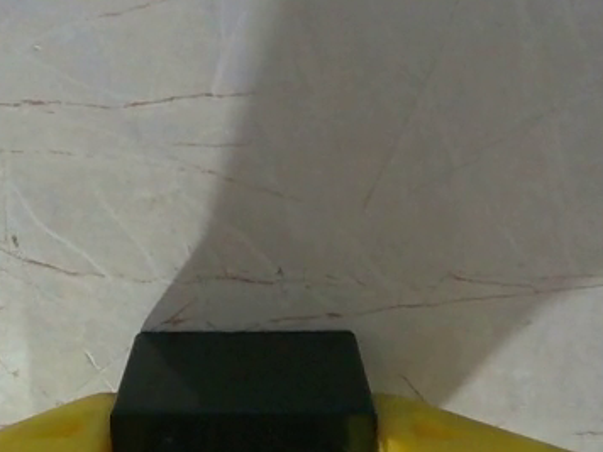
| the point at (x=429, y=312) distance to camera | 9.7 cm |
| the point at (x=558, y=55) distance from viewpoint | 8.5 cm |
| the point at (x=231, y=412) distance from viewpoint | 7.9 cm |
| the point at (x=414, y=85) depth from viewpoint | 8.5 cm |
